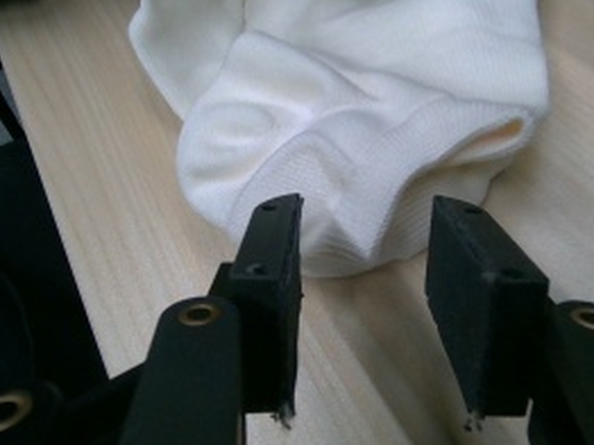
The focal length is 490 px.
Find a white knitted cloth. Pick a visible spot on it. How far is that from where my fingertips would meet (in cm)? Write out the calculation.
Where the fingertips would meet: pixel (355, 226), depth ≈ 11.2 cm
White knitted cloth: pixel (352, 85), depth ≈ 13.2 cm
Ahead = object depth − fingertip depth = 13.2 − 11.2 = 2.0 cm
Right of the fingertips ≈ 0.1 cm
Down from the fingertips ≈ -3.6 cm
Total distance = √(ahead² + right² + down²) = √(2.0² + 0.1² + (-3.6)²) = 4.1 cm
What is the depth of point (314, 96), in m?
0.13
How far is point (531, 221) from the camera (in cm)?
12.8
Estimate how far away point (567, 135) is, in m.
0.14
